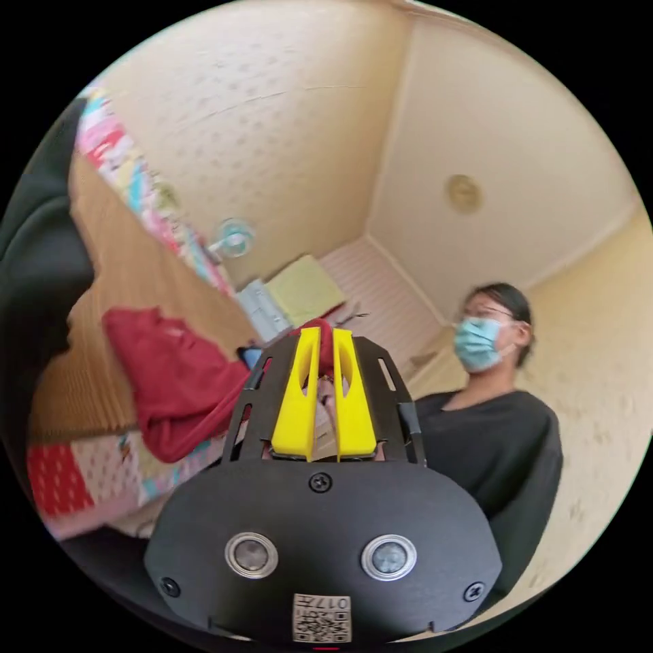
What's the range from the camera to the spot at pixel column 270, row 337? (in meters) 2.91m
i need the depth for the spot at pixel column 440, row 315
(in meters) 3.74m
Could you check if the spot at pixel column 396, row 203 is closer to the camera than 5m? Answer yes or no. yes
From this vantage point, how far off is the spot at pixel column 320, row 236? (in meters) 3.20m
quick q: the spot at pixel column 332, row 258 farther from cam than the spot at pixel column 265, row 169? Answer yes or no. yes
For the log: distance between the spot at pixel column 320, row 236 and the spot at pixel column 265, row 169? (in meters) 1.74m
If you measured straight from the spot at pixel column 332, row 258 to the spot at pixel column 440, row 315 with a ruler, what would you get? (in meters) 2.62m
Can you tell how far the spot at pixel column 314, row 202 is from the camera? (in meters) 2.40m
